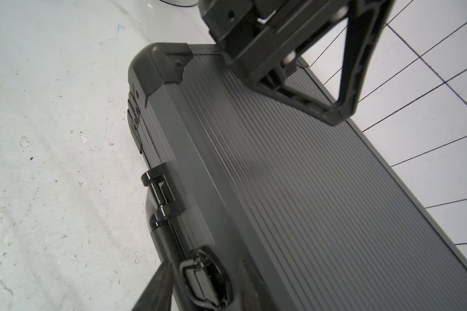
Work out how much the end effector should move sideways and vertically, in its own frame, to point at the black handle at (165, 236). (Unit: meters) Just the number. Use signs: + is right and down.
[-0.038, 0.029]
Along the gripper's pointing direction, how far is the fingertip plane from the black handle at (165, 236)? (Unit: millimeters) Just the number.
48
